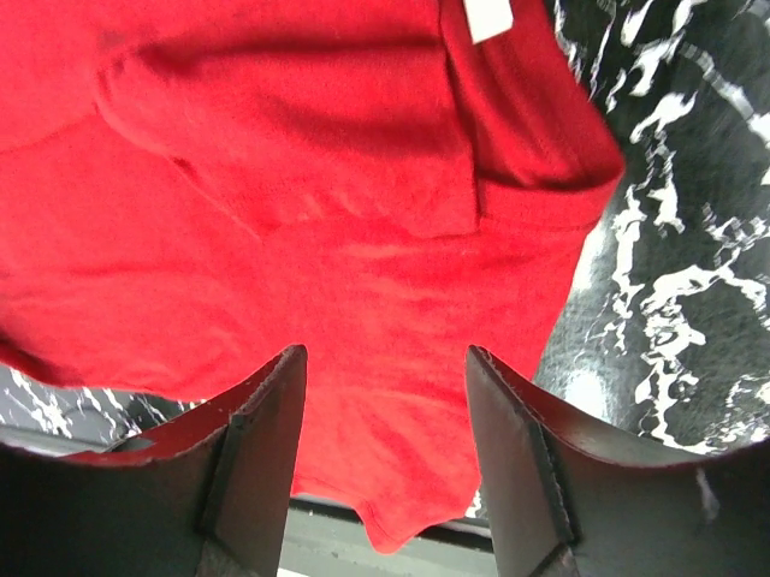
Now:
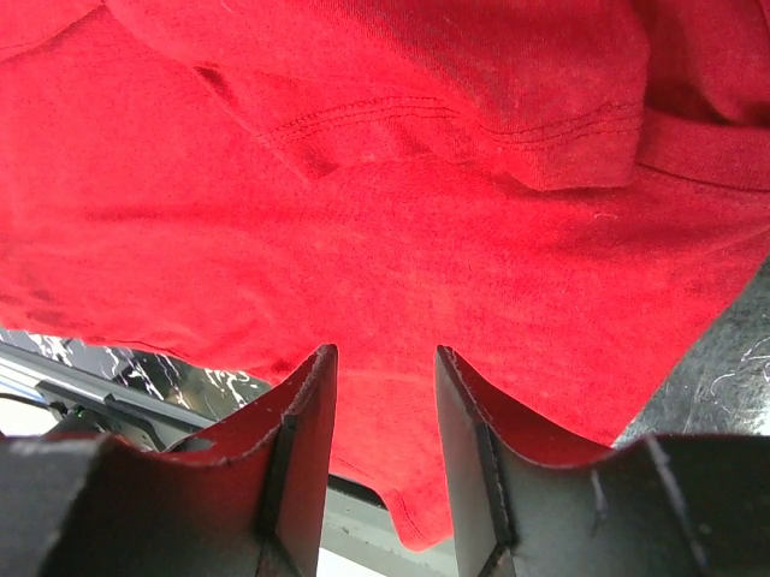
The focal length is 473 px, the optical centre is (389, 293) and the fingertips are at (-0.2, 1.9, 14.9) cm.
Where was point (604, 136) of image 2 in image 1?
[454, 200]
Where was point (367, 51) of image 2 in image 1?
[290, 150]
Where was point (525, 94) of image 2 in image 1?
[398, 177]
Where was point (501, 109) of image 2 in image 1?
[384, 186]
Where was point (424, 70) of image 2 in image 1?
[328, 162]
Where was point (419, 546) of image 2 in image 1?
[388, 548]
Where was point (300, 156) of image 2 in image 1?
[251, 219]
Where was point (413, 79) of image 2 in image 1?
[324, 167]
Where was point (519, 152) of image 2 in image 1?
[401, 212]
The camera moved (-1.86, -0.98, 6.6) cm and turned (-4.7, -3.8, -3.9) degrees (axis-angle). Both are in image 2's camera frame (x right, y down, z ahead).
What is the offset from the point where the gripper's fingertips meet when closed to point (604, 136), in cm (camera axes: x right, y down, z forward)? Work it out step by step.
Same point in image 1: (454, 200)
Lens distortion: small
Without the rotation = (454, 200) rotated by (4.7, 3.8, 3.9) degrees = (496, 163)
Shift in x = 496 - 604 = -108 px
Pixels from centre = 496 - 389 = 107 px
Depth = (focal length * move right - pixels from centre * move ahead) / shift = (473 * (-1.86) - 107 * 6.6) / (-108) = (-879.78 - 706.2) / (-108) = -1585.98 / (-108) = 14.7 cm
Right of the camera = (x - centre x) * depth / focal length = (604 - 389) * 14.7 / 473 = 6.7 cm
Down from the camera = (y - centre y) * depth / focal length = (136 - 293) * 14.7 / 473 = -4.9 cm
From the fingertips = (right, down, depth) - fingertips = (6.7, -4.9, 14.7) - (-0.2, 1.9, 14.9) = (6.9, -6.8, -0.2) cm
Between the fingers? no
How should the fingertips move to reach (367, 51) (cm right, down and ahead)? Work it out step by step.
Same point in image 1: (290, 150)
Lens distortion: small
Without the rotation = (290, 150) rotated by (4.7, 3.8, 3.9) degrees = (331, 103)
Shift in y = 103 - 51 = 52 px
Pixels from centre = 103 - 293 = -190 px
Depth = (focal length * move down - pixels from centre * move ahead) / shift = (473 * (-0.98) - (-190) * 6.6) / 52 = (-463.54 - (-1254)) / 52 = 790.46 / 52 = 15.2 cm
Right of the camera = (x - centre x) * depth / focal length = (367 - 389) * 15.2 / 473 = -0.7 cm
Down from the camera = (y - centre y) * depth / focal length = (51 - 293) * 15.2 / 473 = -7.8 cm
From the fingertips = (right, down, depth) - fingertips = (-0.7, -7.8, 15.2) - (-0.2, 1.9, 14.9) = (-0.5, -9.7, 0.3) cm
Between the fingers? no
